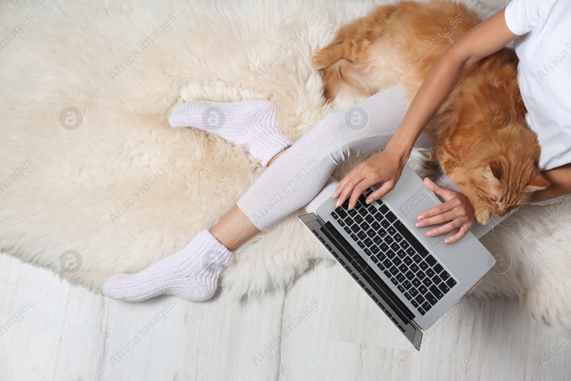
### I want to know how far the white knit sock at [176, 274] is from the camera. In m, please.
Somewhere near 0.900 meters.

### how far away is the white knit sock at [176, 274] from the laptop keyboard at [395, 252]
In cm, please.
My estimate is 49.1 centimeters.

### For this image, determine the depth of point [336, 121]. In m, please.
Looks like 0.834 meters.

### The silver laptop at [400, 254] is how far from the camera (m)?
I'd say 0.749 meters.

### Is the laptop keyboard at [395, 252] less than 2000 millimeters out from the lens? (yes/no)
yes

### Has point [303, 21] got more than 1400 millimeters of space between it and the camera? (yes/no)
no

